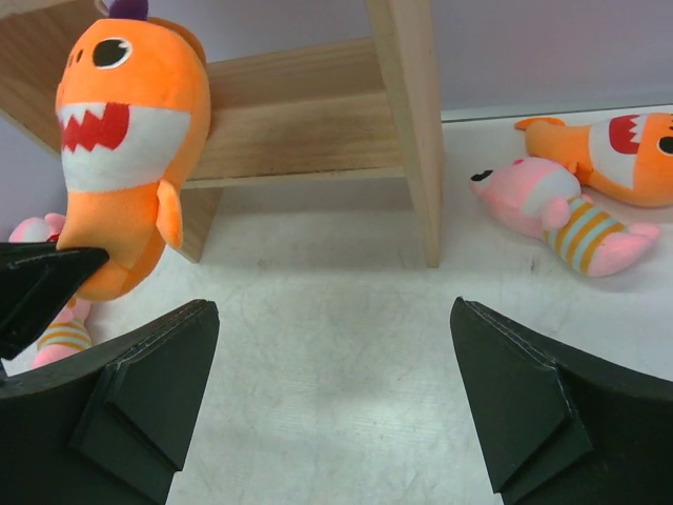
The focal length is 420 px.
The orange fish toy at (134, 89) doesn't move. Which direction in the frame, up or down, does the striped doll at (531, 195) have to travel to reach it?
Up
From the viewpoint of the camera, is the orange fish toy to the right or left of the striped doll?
Left
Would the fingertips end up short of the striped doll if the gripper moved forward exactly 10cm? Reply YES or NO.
YES
